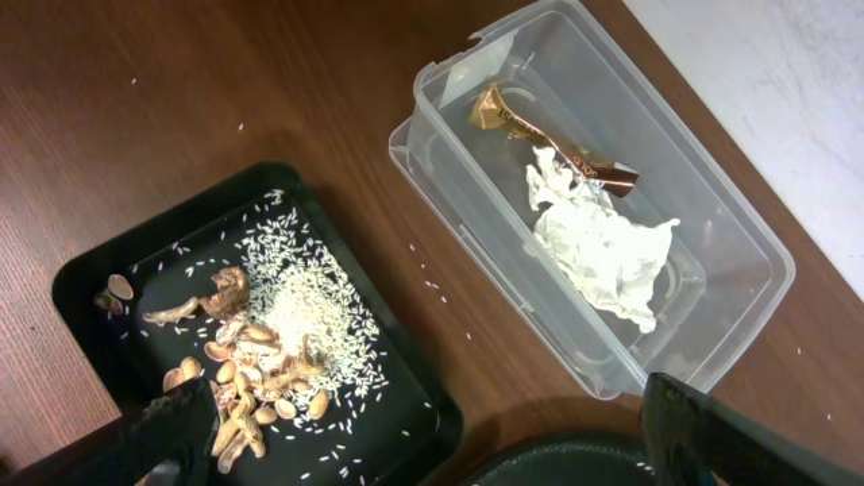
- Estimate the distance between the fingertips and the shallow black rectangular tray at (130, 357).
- 32.8 centimetres
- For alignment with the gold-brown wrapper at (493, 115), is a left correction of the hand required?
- no
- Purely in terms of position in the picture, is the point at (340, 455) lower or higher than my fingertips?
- lower
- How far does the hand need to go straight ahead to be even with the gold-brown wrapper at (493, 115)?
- 36.4 centimetres
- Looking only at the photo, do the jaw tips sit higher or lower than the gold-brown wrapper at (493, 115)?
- lower
